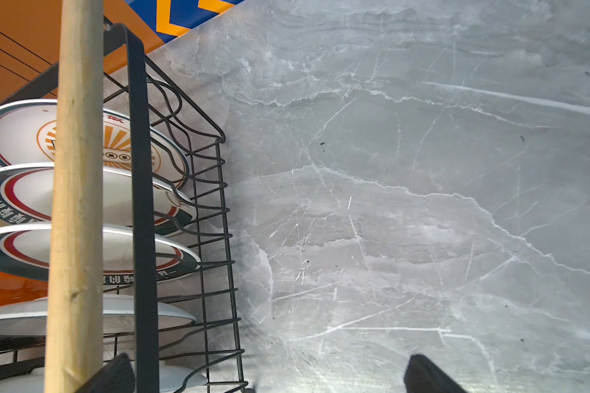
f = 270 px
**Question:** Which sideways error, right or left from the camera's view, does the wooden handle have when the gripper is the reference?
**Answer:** left

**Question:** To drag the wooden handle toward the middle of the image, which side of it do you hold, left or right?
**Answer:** right

